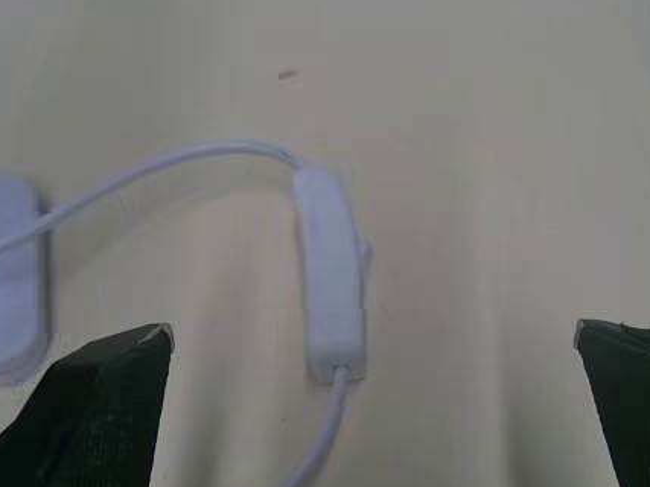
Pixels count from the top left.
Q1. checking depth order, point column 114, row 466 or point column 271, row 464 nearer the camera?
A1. point column 114, row 466

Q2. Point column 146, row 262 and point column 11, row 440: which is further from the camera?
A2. point column 146, row 262

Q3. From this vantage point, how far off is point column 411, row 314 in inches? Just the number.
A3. 6.9

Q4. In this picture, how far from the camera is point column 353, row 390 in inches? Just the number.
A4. 6.5

